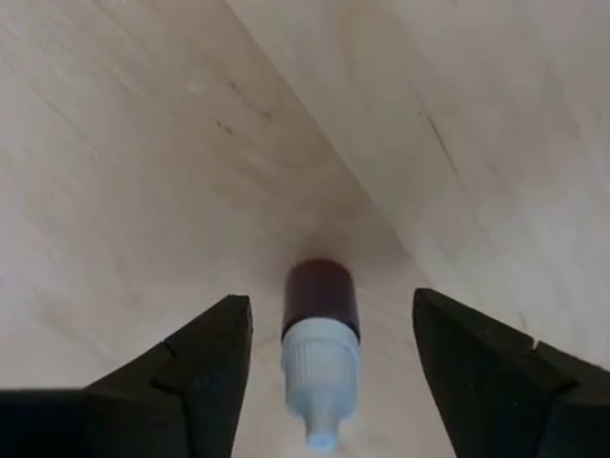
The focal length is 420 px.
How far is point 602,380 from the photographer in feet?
0.203

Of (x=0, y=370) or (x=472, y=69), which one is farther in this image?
(x=0, y=370)

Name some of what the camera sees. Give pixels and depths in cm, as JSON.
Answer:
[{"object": "white cap", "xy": [320, 337], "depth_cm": 9.4}]

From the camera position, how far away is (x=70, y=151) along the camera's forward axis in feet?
0.326

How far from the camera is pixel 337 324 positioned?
9.7cm

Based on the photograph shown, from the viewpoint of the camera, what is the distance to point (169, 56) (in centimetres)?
8.9

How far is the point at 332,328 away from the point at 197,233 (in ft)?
0.141

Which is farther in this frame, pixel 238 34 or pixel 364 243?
pixel 364 243

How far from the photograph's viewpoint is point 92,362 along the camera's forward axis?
0.439ft

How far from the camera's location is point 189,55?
0.089 m

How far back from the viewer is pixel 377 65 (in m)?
0.089

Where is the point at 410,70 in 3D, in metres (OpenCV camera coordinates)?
(0.022, -0.033, 0.089)

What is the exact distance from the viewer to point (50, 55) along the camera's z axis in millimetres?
89

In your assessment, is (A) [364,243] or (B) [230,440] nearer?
(B) [230,440]

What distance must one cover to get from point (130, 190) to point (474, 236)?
0.286 feet

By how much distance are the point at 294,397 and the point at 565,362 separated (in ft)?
0.165

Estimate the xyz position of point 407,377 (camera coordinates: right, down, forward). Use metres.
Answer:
(0.032, 0.047, 0.132)

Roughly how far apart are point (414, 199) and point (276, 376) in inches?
2.84
